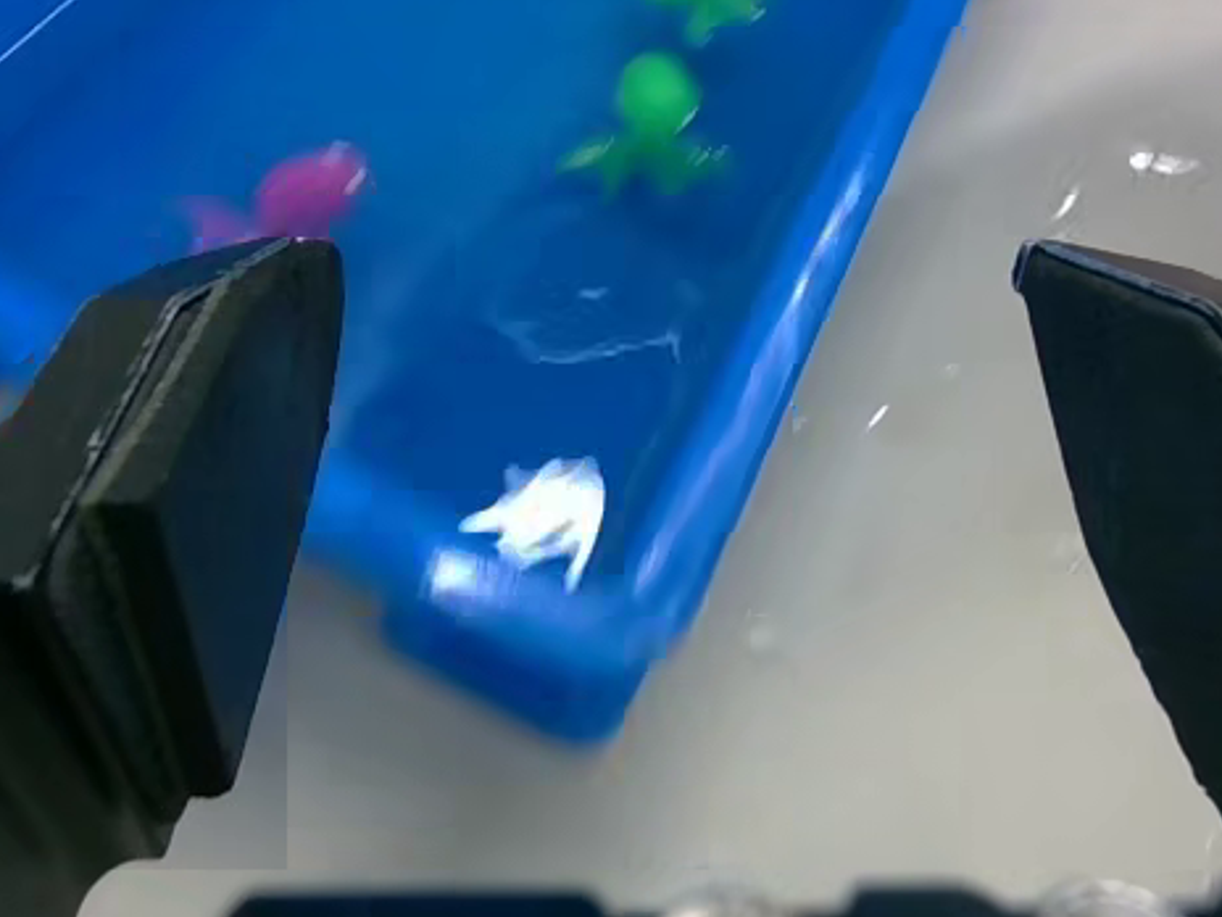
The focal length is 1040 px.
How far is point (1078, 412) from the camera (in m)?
0.090
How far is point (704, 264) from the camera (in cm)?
22.0
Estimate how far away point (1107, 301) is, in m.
0.085
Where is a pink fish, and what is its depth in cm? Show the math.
Pixel: (304, 191)
Edge pixels: (193, 235), (368, 177)
Apparent span = sqrt((368 - 193)^2 + (235 - 177)^2) = 184 px
Physical span: about 3.8 cm
Distance = focal length * physical span / apparent span = 1040 * 3.8 / 184 = 21.5 cm
